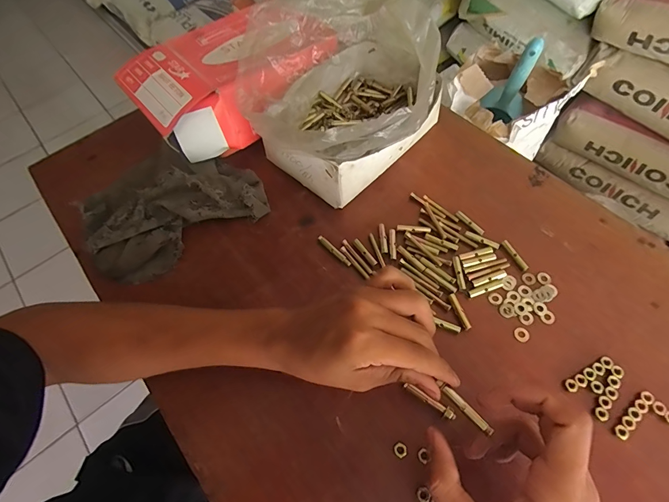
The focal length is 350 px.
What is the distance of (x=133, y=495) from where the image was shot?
417 mm

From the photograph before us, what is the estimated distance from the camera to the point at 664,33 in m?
0.672

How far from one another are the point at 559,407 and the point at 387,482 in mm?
151

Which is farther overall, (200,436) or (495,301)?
(495,301)

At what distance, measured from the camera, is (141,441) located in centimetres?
46.0

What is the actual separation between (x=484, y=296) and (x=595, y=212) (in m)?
0.174

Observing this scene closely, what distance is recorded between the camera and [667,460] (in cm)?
28.1

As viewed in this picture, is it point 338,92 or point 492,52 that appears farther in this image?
point 492,52

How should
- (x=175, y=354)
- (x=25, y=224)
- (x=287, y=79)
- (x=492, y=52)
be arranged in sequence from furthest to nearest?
1. (x=25, y=224)
2. (x=492, y=52)
3. (x=287, y=79)
4. (x=175, y=354)

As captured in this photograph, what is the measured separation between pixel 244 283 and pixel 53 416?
92.1 cm

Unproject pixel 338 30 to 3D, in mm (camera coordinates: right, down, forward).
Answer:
(5, -280, 446)

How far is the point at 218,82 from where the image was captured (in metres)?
0.399

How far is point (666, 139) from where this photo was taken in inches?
30.48

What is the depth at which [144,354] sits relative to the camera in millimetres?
294

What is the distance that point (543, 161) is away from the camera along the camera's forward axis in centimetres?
99.6

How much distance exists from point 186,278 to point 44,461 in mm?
947

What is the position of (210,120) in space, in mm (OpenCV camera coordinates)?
(-138, -146, 392)

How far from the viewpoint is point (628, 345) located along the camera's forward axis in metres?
0.325

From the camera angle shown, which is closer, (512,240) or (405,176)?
(512,240)

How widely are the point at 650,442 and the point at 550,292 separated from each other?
139mm

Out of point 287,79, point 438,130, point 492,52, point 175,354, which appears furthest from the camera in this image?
point 492,52

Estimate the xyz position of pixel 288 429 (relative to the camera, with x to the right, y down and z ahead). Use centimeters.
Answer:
(-4.0, 15.5, 30.5)

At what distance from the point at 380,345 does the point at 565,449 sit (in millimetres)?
116
